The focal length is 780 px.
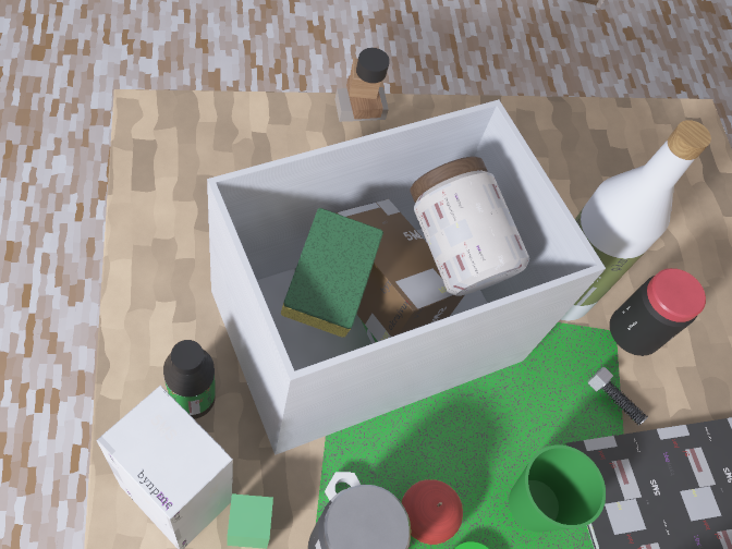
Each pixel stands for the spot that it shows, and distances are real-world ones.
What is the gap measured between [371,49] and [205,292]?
359 millimetres

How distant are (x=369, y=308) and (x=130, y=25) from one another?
150.6 cm

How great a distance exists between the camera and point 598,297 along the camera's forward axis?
2.910 ft

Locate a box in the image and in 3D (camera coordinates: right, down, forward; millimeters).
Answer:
(169, 466), at (-157, 154, 620)

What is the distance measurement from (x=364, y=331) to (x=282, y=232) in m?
0.15

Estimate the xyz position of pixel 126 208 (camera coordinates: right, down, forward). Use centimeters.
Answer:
(-28.1, -7.7, 90.9)

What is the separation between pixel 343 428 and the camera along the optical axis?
82.4 cm

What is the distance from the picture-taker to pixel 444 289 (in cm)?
76.1

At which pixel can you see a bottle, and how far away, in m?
(191,378), 0.724 m

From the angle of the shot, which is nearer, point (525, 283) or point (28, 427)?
point (525, 283)

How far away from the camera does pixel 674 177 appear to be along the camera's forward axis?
71.7cm

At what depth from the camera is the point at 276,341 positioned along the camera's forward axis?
623 millimetres

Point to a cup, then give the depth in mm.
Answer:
(558, 491), 819 mm

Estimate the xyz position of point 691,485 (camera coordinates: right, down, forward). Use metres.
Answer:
(0.342, 0.222, 0.846)

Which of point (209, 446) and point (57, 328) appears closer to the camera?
point (209, 446)

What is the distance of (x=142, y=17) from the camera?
6.530 feet

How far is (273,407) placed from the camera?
2.361 feet

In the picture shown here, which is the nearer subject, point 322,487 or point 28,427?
point 322,487

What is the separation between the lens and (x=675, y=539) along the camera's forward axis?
2.675 feet

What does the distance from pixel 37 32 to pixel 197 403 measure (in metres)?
1.51
